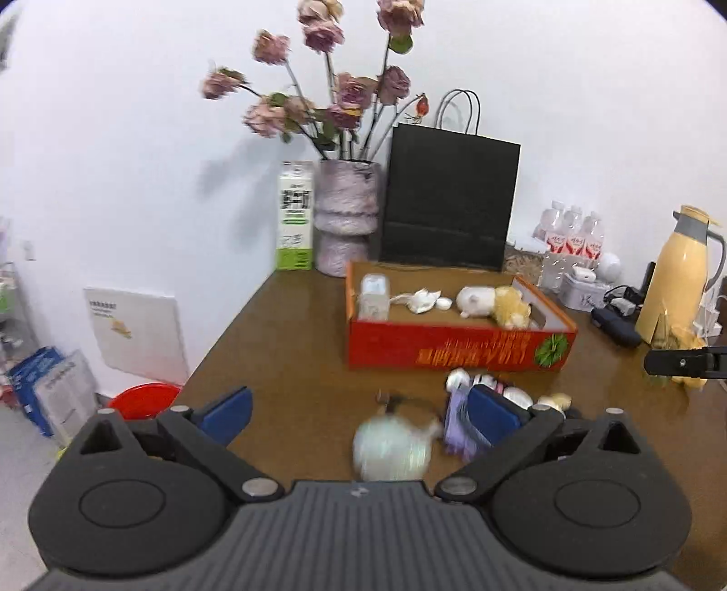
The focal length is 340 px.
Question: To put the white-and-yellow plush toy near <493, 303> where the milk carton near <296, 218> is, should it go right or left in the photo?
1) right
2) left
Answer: 2

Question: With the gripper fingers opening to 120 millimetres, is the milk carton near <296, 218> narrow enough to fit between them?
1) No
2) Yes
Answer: 2

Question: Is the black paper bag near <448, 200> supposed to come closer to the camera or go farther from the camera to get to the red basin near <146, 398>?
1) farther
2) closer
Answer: 1

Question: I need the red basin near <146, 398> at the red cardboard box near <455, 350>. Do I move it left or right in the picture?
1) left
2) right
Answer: 2

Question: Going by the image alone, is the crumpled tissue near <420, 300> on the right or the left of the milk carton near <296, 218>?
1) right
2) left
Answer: 1

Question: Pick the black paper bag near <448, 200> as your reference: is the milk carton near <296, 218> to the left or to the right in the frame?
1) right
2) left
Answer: 2

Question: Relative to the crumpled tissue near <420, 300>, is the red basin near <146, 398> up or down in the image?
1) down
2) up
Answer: 1

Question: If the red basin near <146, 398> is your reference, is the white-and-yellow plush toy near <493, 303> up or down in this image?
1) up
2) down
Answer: 1

